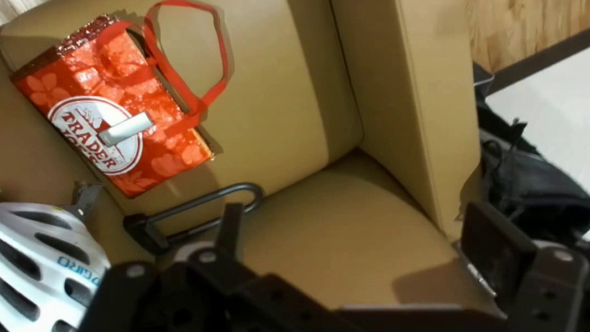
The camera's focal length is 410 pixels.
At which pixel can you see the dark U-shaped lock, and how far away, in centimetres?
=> (200, 205), 85 centimeters
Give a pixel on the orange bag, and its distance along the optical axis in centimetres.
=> (166, 143), 73 centimeters
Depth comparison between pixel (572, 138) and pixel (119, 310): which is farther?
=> pixel (572, 138)
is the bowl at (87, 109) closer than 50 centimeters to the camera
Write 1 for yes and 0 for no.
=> not in view
